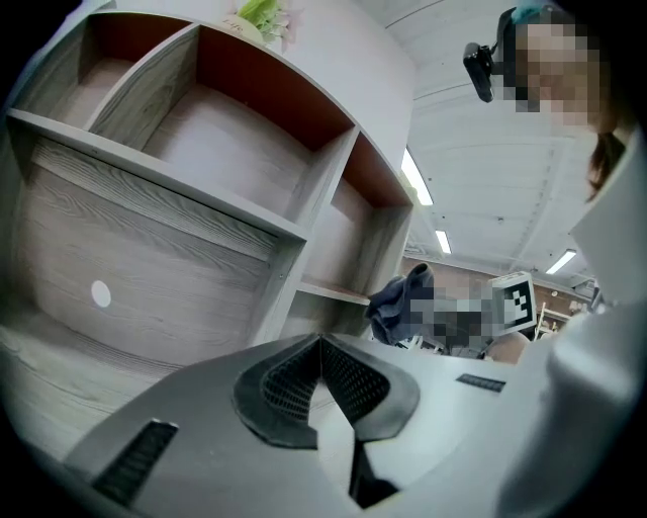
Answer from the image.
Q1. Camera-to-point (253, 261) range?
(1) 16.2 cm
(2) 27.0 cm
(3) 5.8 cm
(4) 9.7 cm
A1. 2

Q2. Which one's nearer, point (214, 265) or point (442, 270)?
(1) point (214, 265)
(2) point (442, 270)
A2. 1

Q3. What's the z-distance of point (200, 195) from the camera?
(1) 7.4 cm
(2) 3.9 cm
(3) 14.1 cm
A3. 3

